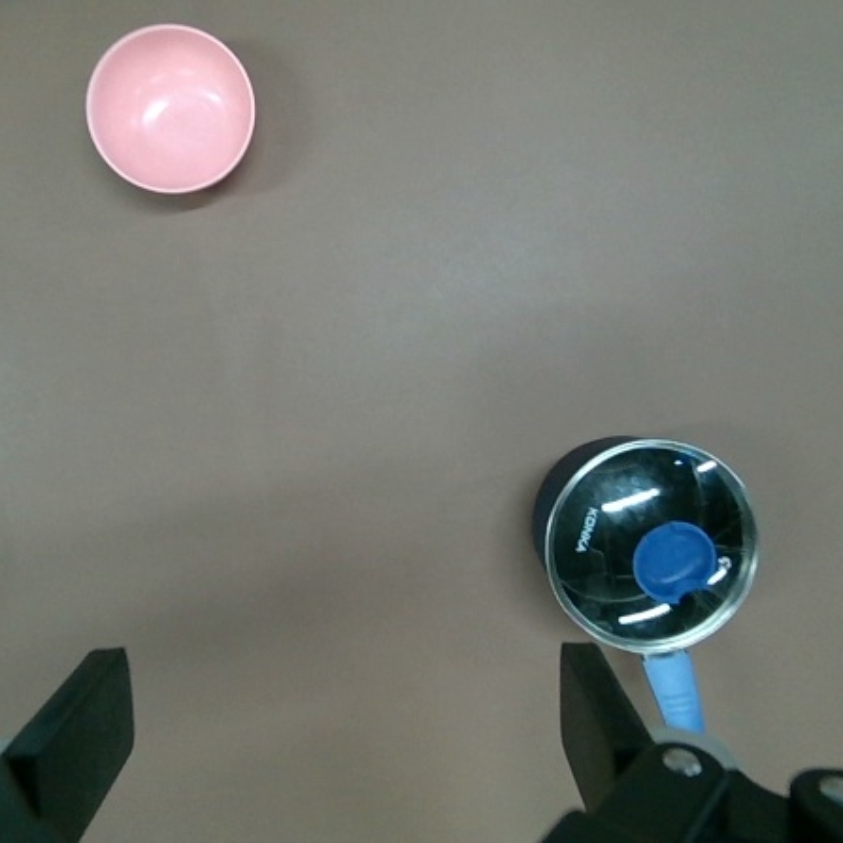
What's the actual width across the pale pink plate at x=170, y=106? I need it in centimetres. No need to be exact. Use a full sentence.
The pale pink plate at x=170, y=106 is approximately 14 centimeters in width.

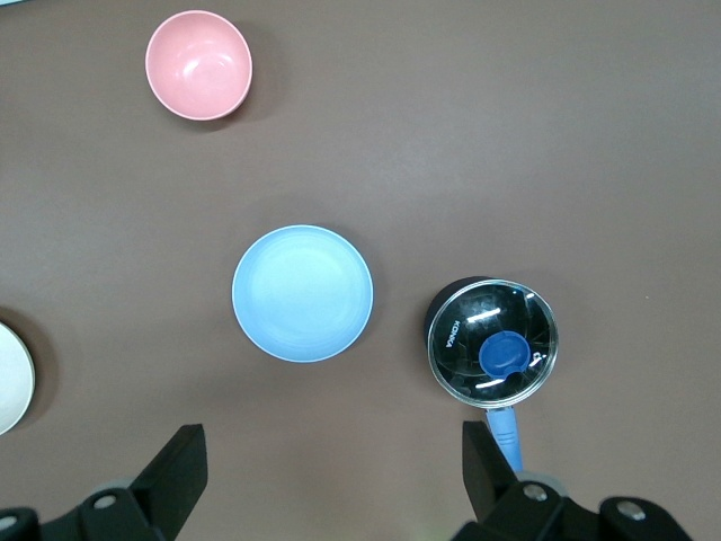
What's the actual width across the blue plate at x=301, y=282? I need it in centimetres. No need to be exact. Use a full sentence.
The blue plate at x=301, y=282 is approximately 20 centimeters in width.

